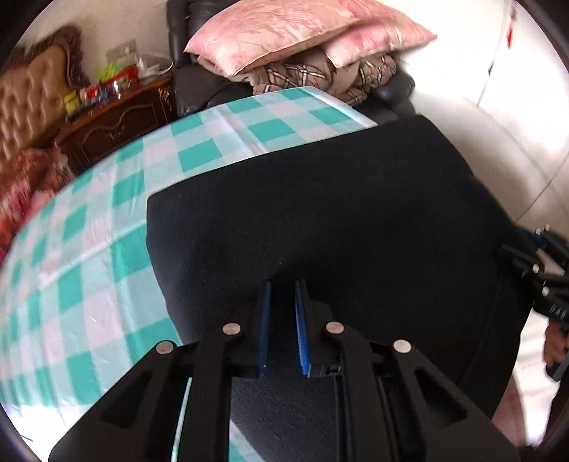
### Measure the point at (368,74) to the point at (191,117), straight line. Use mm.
590 mm

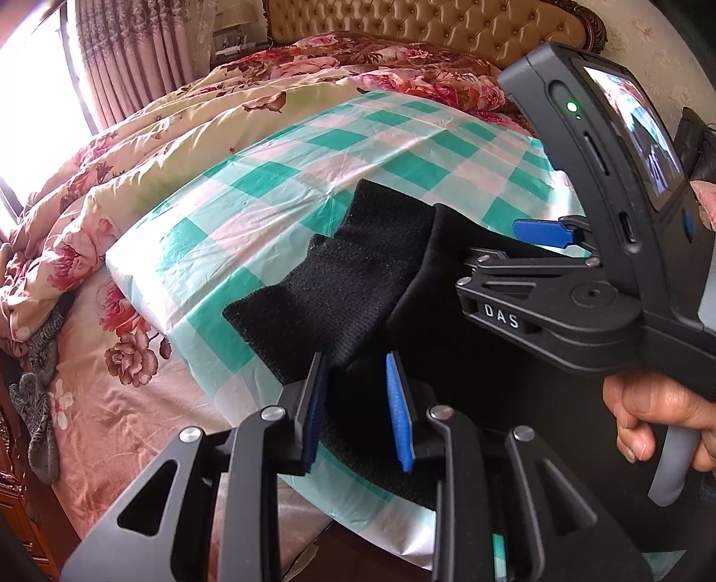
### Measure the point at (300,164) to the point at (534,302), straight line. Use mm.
264 mm

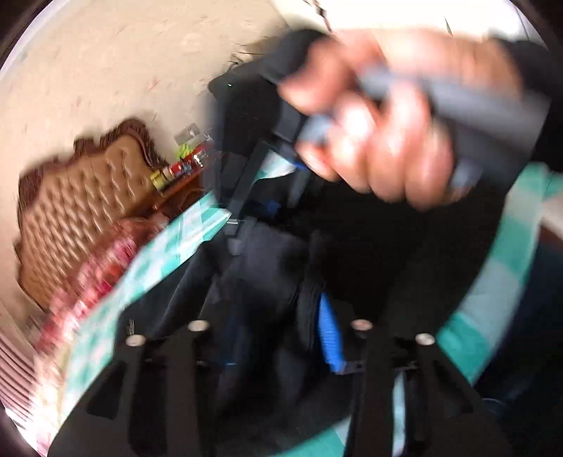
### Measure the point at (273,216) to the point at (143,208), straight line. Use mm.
1442 mm

